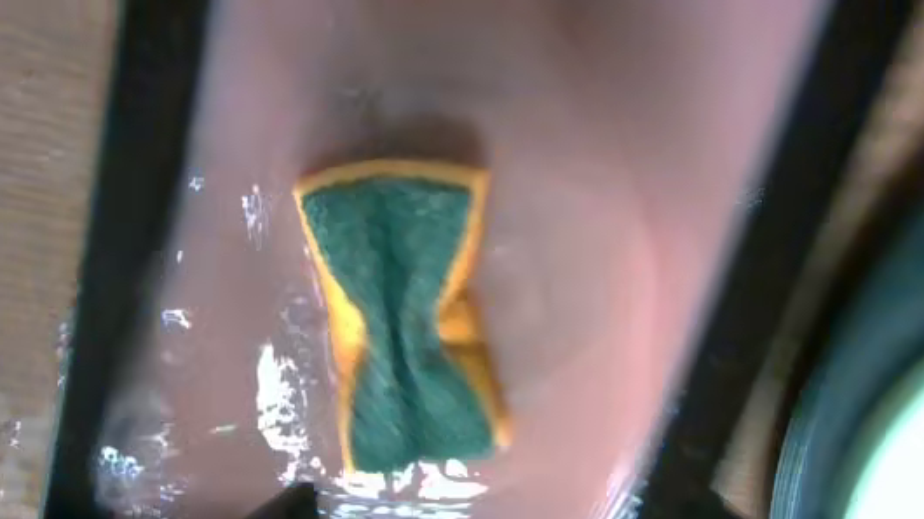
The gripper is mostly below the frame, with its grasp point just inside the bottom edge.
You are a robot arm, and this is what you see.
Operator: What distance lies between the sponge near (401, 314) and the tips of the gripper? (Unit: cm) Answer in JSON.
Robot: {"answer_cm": 7.6}
